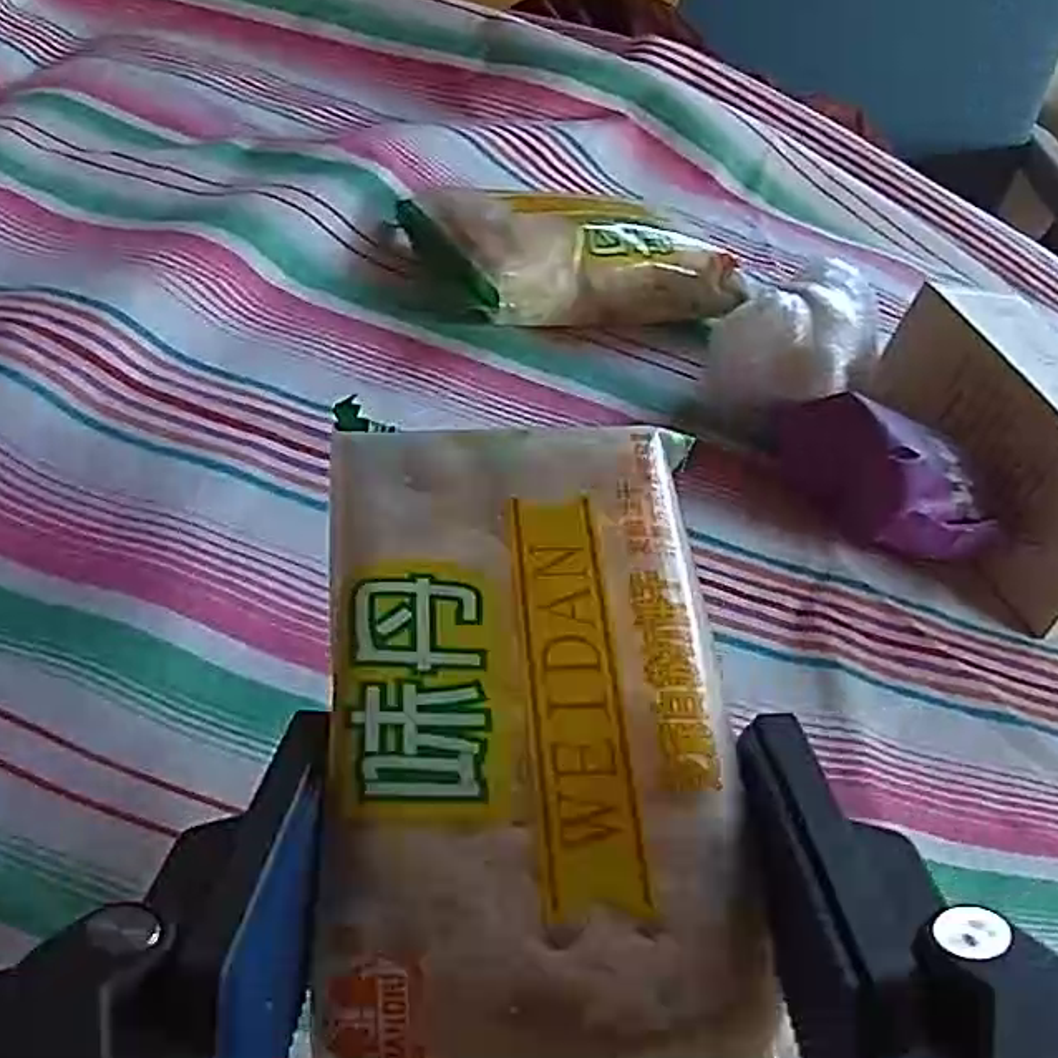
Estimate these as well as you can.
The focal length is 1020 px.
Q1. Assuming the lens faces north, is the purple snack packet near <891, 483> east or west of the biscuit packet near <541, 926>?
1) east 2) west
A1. 1

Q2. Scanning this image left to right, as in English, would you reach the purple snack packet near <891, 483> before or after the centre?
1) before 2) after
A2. 2

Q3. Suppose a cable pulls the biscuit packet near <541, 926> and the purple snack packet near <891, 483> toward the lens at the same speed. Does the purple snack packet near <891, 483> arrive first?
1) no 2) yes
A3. 1

